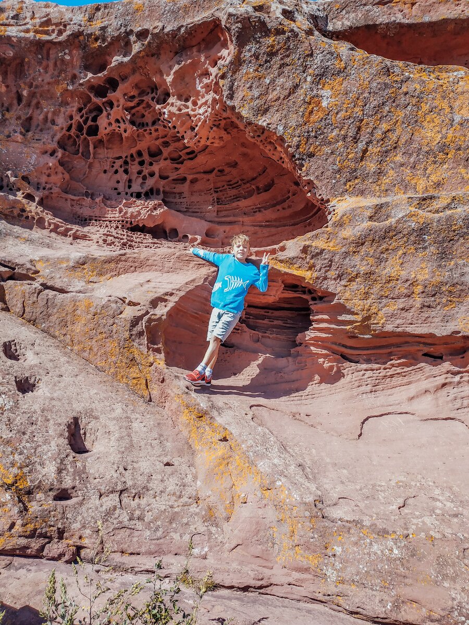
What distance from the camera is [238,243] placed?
14.7ft

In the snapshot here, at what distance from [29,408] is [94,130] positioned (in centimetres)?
399

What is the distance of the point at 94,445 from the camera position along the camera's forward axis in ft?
11.1

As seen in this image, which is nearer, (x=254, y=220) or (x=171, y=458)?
(x=171, y=458)

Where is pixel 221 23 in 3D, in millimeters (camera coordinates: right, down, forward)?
(-138, -3117, 4734)

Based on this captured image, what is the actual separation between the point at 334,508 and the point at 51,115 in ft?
18.1

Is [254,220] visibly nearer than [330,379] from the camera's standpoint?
No

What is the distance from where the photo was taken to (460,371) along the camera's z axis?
421 centimetres

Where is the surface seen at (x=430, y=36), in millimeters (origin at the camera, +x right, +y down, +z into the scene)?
(2609, -3676, 5836)

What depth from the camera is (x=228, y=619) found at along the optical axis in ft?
7.77

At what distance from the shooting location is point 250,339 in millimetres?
5184

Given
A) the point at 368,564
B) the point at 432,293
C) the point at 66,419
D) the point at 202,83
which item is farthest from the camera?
the point at 202,83

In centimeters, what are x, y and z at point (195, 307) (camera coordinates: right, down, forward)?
(-43, -6, 482)

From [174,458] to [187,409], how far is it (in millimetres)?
436

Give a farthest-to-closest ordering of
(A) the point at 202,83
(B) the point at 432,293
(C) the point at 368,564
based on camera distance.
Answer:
(A) the point at 202,83 → (B) the point at 432,293 → (C) the point at 368,564

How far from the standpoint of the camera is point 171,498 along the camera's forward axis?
316cm

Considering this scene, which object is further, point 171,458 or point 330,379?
point 330,379

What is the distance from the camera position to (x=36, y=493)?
2814 mm

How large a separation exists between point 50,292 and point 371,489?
3.48 m

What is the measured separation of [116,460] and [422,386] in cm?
291

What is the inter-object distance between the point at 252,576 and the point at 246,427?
112 centimetres

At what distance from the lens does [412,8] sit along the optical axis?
18.9ft

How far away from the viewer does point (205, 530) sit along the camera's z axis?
9.93 ft
